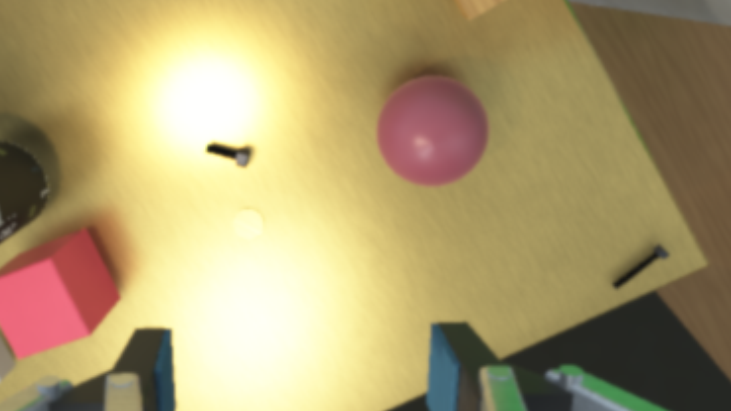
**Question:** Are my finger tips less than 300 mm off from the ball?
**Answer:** Yep.

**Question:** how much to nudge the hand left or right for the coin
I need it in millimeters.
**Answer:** 18 mm left.

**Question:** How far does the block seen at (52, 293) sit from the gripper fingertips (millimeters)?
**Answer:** 333 mm.

